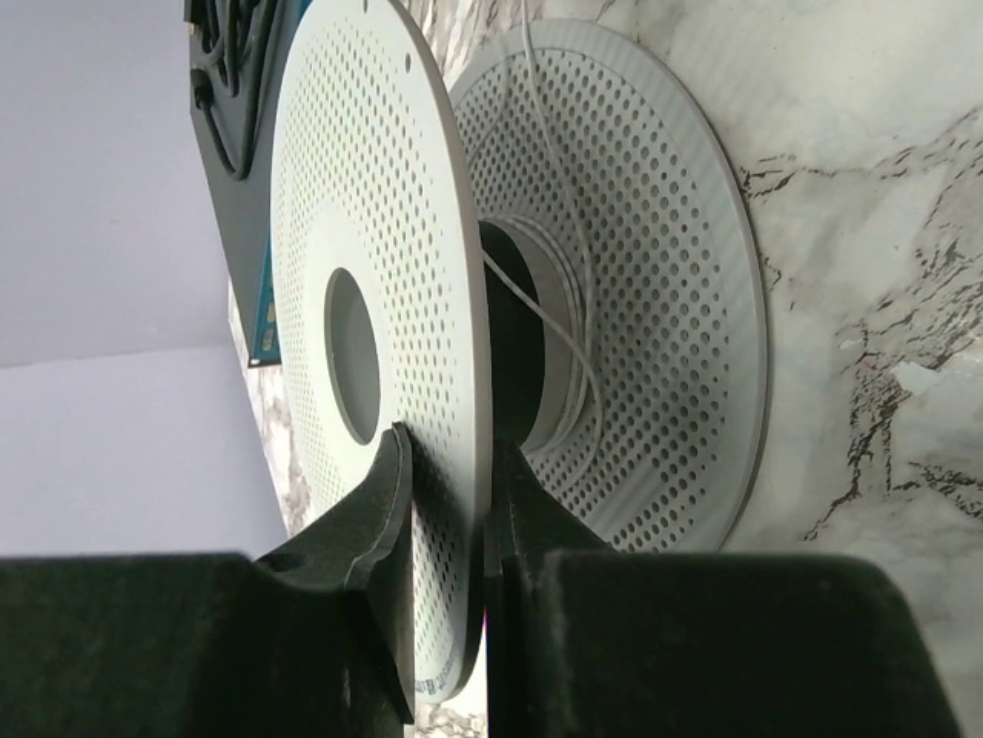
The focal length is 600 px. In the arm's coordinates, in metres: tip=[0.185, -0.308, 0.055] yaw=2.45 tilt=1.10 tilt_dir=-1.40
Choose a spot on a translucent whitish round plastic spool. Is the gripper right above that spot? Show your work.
Translucent whitish round plastic spool: at (681, 357)
Spot straight below the gripper: (624, 413)
Error right in the picture ≈ 0.019 m
Error up in the picture ≈ 0.020 m
Picture right, in the arm's axes = (cos(yaw), sin(yaw)) = (cos(2.45), sin(2.45)) = (-0.770, 0.638)
Picture up, in the arm's axes = (-sin(yaw), cos(yaw)) = (-0.638, -0.770)
Move = error right × picture right + error up × picture up = 0.019 × (-0.770, 0.638) + 0.020 × (-0.638, -0.770) = (-0.027, -0.003) m
Target = tip + move = (0.185, -0.308) + (-0.027, -0.003) = (0.158, -0.311) m
Distance to move = √((-0.027)² + (-0.003)²) = 0.027 m
Lined up (within 0.02 m)? 0.027 ≥ 0.02, so no
